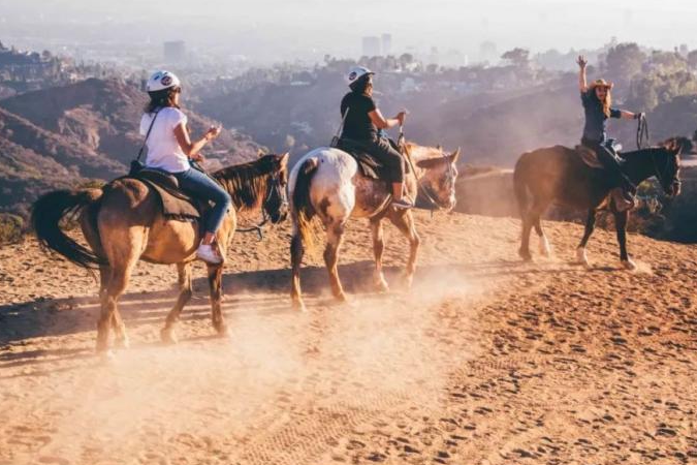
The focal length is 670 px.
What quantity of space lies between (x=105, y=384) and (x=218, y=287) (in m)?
2.29

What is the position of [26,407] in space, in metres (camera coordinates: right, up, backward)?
(-3.74, -2.03, -7.90)

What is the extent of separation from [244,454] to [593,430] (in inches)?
160

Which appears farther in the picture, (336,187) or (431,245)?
(431,245)

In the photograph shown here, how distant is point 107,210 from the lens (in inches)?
334

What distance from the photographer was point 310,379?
909 cm

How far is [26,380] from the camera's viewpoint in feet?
28.2

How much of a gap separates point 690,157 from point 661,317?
22909 mm

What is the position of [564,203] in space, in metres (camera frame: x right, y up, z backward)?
(4.87, 0.66, -15.07)

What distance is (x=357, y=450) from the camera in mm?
7363

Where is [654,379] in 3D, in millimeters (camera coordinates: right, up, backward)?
(4339, -2088, -9514)

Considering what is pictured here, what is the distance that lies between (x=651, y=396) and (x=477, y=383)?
2.28 meters

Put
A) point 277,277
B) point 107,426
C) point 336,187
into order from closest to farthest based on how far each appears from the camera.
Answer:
1. point 107,426
2. point 336,187
3. point 277,277

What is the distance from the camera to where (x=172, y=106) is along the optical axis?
902cm

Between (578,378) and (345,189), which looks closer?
(578,378)

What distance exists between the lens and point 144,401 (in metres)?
8.15

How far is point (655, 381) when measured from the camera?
30.9ft

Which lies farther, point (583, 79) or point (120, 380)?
point (583, 79)

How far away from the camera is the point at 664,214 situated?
25.1 m

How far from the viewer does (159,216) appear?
894 centimetres

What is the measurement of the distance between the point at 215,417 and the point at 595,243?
12426 mm

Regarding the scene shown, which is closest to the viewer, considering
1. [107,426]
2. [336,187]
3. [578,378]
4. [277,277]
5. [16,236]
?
[107,426]

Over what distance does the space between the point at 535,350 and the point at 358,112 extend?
4944 mm
